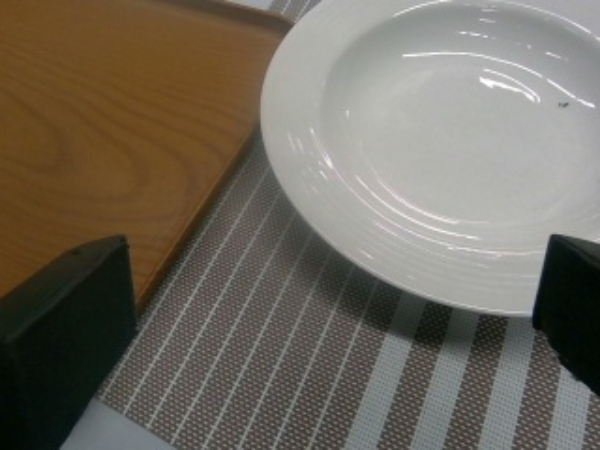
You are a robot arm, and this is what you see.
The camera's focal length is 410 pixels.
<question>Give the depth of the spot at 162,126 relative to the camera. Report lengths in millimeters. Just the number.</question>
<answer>240</answer>
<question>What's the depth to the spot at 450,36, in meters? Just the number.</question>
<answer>0.24</answer>
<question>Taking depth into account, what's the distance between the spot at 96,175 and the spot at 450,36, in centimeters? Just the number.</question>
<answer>22</answer>
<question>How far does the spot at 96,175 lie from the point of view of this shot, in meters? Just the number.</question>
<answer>0.23</answer>
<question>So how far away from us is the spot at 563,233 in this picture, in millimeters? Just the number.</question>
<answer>182</answer>
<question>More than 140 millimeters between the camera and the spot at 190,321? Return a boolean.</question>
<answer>true</answer>
